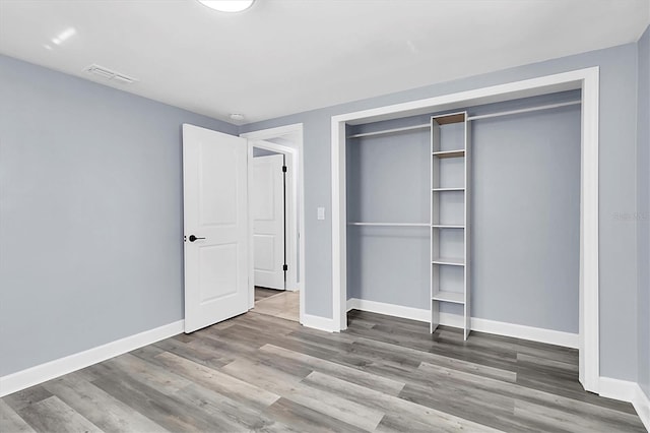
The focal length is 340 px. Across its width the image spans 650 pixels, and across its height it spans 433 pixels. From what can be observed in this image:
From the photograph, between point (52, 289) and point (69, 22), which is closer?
point (69, 22)

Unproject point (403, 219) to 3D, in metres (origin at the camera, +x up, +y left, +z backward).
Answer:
(-0.03, -0.93, -4.01)

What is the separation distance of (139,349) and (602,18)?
14.2 feet

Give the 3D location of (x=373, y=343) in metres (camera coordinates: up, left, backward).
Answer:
(-1.23, -0.47, -3.29)

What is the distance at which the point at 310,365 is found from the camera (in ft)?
9.30

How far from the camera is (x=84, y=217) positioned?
9.45ft

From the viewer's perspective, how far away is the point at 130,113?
10.5 feet

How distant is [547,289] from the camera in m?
3.20

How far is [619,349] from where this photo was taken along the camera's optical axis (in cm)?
232

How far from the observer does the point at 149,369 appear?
2783 millimetres

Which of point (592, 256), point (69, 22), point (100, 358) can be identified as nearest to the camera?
point (69, 22)

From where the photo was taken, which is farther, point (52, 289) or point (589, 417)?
point (52, 289)

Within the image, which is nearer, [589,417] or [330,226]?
[589,417]

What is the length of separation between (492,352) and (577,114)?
2248 millimetres

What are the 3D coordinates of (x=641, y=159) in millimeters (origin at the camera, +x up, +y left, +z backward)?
(372, -2051, -2201)

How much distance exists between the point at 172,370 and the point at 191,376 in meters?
0.22

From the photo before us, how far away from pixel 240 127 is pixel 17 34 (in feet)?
7.91

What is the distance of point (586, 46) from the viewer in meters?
2.36

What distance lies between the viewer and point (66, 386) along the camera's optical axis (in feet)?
8.26

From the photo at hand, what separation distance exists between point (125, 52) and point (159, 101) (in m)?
1.05

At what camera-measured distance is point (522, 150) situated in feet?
10.7

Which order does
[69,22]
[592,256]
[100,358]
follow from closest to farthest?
[69,22], [592,256], [100,358]

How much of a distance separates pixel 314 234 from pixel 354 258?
2.83 ft
